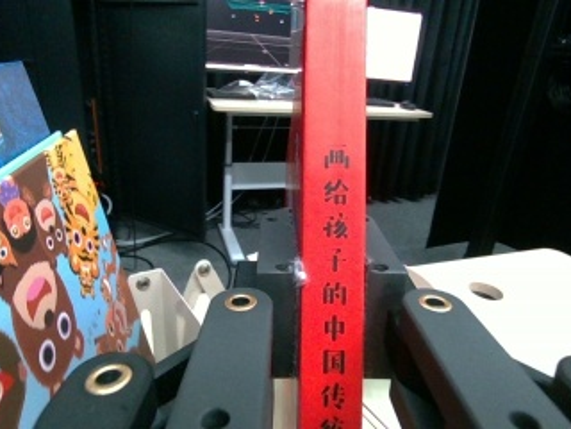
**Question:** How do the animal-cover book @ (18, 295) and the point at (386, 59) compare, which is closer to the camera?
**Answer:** the animal-cover book @ (18, 295)

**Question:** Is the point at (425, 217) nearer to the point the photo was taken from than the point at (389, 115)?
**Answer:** no

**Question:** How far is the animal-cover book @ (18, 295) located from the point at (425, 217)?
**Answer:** about 2.76 m

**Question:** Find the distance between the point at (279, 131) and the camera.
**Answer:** about 2.28 m

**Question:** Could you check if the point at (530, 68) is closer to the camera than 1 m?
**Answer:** no

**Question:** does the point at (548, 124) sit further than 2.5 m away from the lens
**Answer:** no

